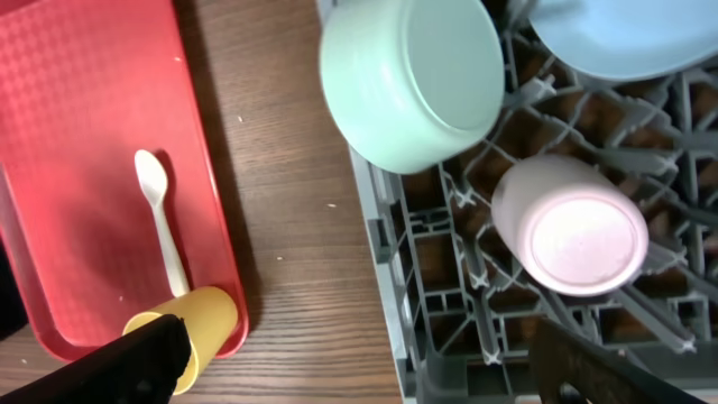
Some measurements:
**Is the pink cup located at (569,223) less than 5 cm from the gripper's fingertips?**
nope

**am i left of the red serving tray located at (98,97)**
nope

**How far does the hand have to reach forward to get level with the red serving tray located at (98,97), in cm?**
Around 31.0 cm to go.

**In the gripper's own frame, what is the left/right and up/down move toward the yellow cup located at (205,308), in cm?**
Shift 14.1 cm to the left and 16.0 cm down.

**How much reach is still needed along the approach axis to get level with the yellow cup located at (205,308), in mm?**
Roughly 194 mm.

